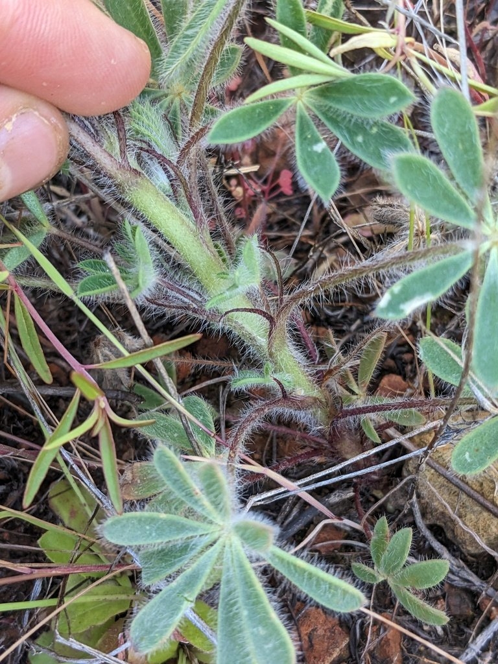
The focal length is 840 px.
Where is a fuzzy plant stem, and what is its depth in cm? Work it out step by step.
Position in the image: (199, 261)
Edges: (70, 118), (314, 395)
Span in pixels = √((314 - 70)² + (395 - 118)²) = 369 px
Physical span ≈ 5.7 cm
Distance from the camera = focal length × physical span / span in pixels = 840 × 5.7 / 369 = 13.0 cm
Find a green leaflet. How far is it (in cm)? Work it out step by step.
Position in the image: (151, 528)
Edges: (102, 529), (215, 526)
Span in pixels = √((215 - 102)² + (529 - 526)²) = 113 px
Physical span ≈ 1.5 cm
Distance from the camera = focal length × physical span / span in pixels = 840 × 1.5 / 113 = 11.2 cm
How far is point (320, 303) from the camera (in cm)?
15.6
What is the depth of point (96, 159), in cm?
12.6
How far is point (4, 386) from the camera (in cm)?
14.9
